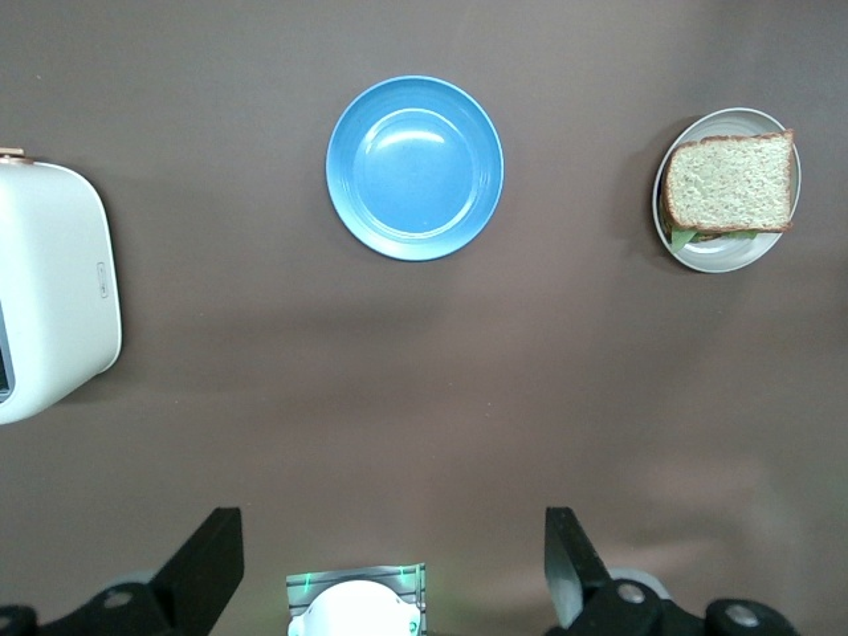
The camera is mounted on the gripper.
pre-approach end effector alignment for the white toaster at <60, 312>	Left by 326 mm, up by 46 mm
the white toaster at <60, 312> approach depth from the jaw tips	304 mm
